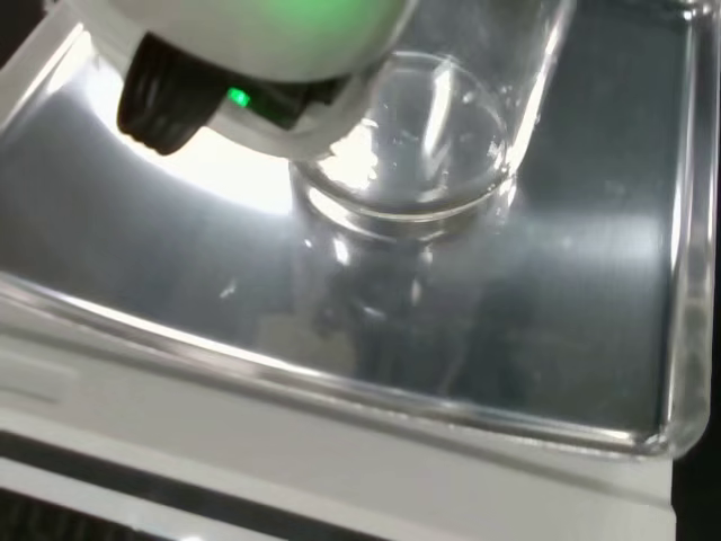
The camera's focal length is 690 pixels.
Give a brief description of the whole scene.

A clear, round container stands on a shiny metal tray-like surface with a raised rim. A white device with a black part and a green glow reaches in from the top, and a white structure runs along the lower edge. Bright reflections show across the metal.

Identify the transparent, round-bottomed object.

It looks like a clear glass or plastic container, such as a cup or beaker.

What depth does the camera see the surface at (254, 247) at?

About 6.6 inches

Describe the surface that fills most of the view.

It is a shiny, silvery metal surface with a raised rim and a rounded corner.

